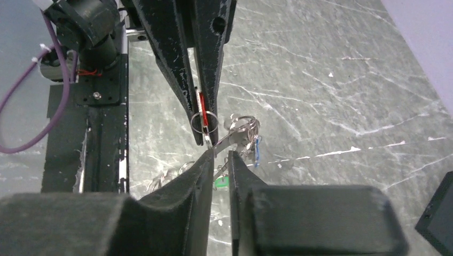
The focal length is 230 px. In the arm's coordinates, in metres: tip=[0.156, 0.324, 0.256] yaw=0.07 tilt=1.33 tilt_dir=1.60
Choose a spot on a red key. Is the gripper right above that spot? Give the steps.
Red key: pixel (203, 113)
Where the gripper would land: (204, 205)
Offset right in the picture ≈ -0.013 m
Offset up in the picture ≈ 0.024 m
Picture right, in the arm's axes = (cos(yaw), sin(yaw)) = (cos(0.07), sin(0.07)) = (0.998, 0.070)
Picture up, in the arm's axes = (-sin(yaw), cos(yaw)) = (-0.070, 0.998)
Move = offset right · picture right + offset up · picture up = -0.013 · (0.998, 0.070) + 0.024 · (-0.070, 0.998) = (-0.015, 0.023) m
Target = tip + move = (0.156, 0.324) + (-0.015, 0.023) = (0.141, 0.347) m
Distance to move = √((-0.015)² + 0.023²) = 0.027 m
Lined up (within 0.02 m)? 0.027 ≥ 0.02, so no
